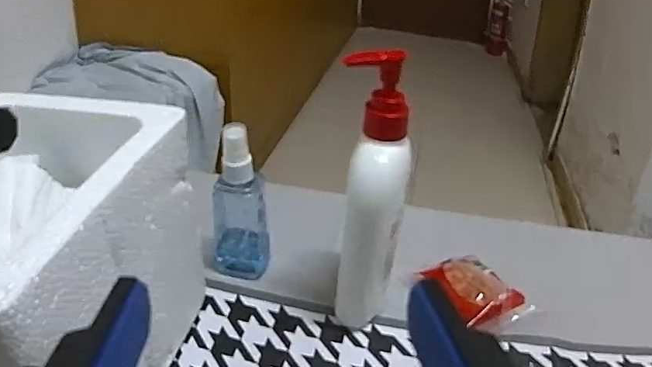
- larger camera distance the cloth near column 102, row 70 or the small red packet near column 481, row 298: cloth
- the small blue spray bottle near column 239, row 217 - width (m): 0.04
